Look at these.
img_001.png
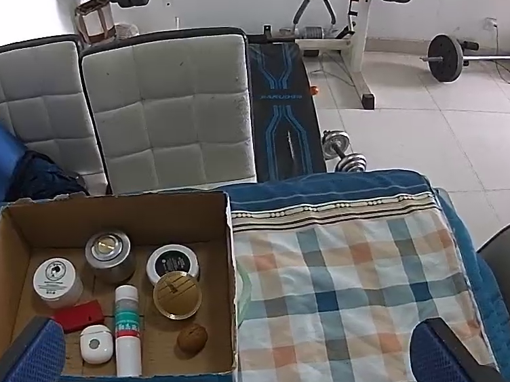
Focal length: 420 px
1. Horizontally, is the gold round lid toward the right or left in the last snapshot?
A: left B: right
A
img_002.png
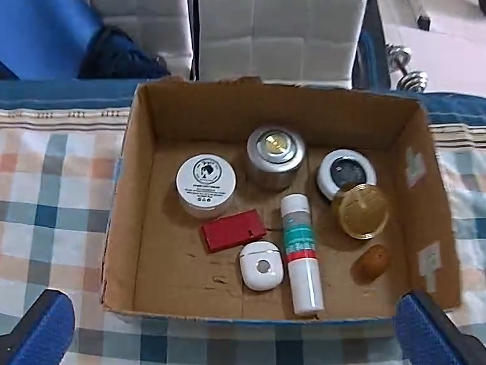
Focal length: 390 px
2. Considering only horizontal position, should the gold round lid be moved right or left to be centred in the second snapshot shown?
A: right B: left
B
